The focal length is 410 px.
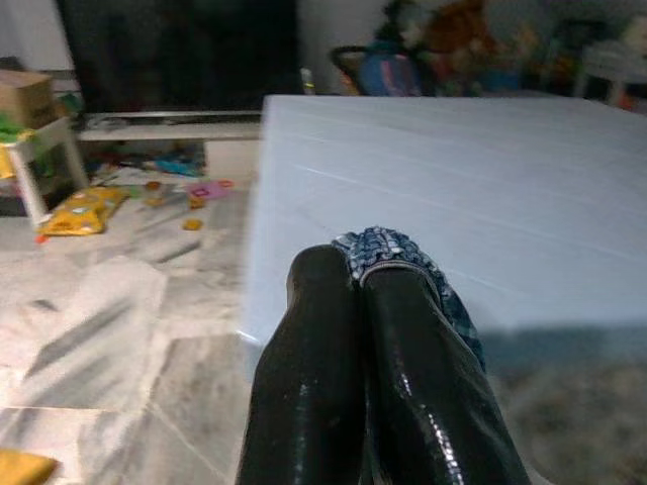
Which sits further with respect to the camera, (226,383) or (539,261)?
(226,383)

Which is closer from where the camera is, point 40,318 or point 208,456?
point 208,456

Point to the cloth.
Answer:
[389, 251]

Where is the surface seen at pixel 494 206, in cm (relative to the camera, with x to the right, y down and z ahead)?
(17.4, -3.8, 42.1)

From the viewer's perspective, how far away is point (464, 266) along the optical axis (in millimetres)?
327

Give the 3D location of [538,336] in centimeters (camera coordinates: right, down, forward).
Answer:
(14.3, 6.3, 27.5)

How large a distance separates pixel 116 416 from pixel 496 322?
0.94 metres

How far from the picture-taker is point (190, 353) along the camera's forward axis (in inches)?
42.42

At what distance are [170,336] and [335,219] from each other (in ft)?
2.98

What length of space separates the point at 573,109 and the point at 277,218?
89.4cm

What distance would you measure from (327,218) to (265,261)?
0.285 ft

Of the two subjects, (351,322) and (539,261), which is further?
(539,261)

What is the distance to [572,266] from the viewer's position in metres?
0.33

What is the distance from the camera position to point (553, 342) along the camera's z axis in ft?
0.91

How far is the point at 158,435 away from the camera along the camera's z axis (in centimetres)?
88.7

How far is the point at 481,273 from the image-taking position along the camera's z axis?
31.9 cm

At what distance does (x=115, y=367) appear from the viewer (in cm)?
103.4

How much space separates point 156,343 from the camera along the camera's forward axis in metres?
1.10
